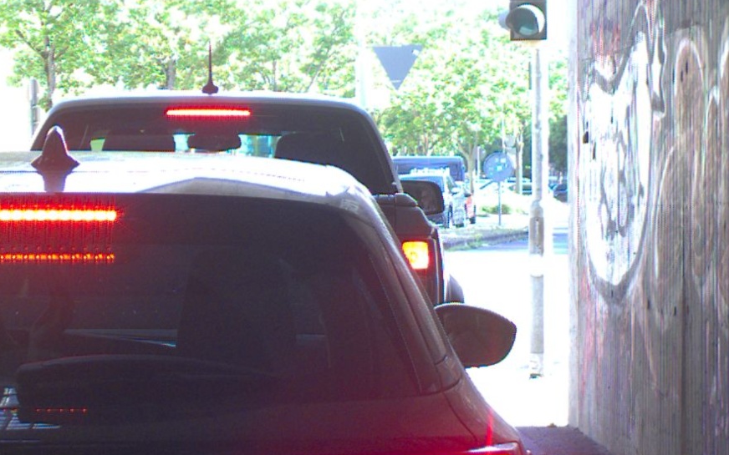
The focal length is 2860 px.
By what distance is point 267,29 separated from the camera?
78.1m

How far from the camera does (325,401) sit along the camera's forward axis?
4539 mm

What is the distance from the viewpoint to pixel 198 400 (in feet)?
14.4

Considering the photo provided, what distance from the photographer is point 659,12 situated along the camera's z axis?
13441 millimetres

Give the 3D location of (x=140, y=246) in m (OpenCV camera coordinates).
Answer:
(-0.37, 0.03, 4.70)

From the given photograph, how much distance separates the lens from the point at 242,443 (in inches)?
175

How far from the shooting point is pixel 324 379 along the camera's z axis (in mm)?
4517

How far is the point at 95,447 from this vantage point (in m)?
4.39

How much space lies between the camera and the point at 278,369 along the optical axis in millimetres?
4554

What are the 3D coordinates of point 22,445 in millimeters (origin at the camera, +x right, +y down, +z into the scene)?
(-519, 330, 4351)

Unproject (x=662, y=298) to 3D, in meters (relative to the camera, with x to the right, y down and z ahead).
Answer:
(1.37, 0.32, 13.23)

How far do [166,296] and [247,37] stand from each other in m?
73.6

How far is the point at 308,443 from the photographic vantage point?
444cm
